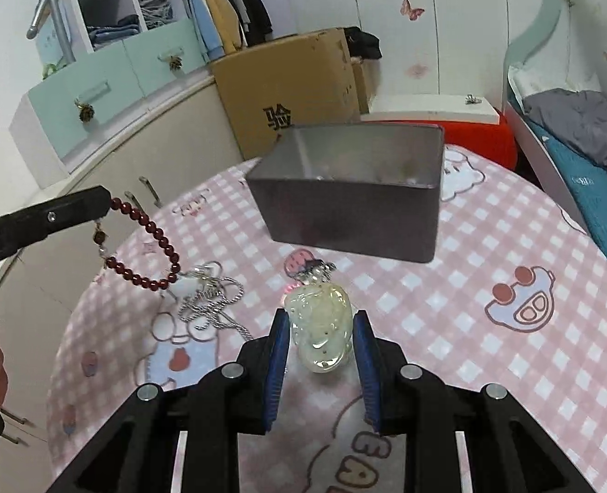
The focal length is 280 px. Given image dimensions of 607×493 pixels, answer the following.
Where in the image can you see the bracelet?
(150, 242)

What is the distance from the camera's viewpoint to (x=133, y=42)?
634 mm

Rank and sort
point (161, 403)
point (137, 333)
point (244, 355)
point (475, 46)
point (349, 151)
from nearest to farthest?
point (161, 403)
point (244, 355)
point (137, 333)
point (349, 151)
point (475, 46)

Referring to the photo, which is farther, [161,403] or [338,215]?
[338,215]

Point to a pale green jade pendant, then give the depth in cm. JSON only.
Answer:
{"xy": [321, 327], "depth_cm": 12.2}

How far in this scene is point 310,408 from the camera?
0.480 feet

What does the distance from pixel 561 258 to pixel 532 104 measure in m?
1.188

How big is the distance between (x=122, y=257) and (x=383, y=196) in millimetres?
312

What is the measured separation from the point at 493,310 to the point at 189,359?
21.7 cm

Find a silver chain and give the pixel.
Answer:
(212, 304)

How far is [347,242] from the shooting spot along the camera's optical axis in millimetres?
215

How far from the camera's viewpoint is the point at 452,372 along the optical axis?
137 mm

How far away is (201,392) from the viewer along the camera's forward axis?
0.069m

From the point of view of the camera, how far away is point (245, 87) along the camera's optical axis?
2.900 feet

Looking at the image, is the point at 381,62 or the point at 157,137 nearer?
the point at 157,137

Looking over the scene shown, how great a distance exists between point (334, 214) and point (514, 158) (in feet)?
4.450

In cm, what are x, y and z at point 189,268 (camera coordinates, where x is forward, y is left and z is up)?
(25.9, 11.0, -2.1)

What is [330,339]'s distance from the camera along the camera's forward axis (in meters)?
0.120

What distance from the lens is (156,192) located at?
2.526 ft

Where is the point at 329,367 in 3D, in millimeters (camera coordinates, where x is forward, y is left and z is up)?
(118, -11, -53)
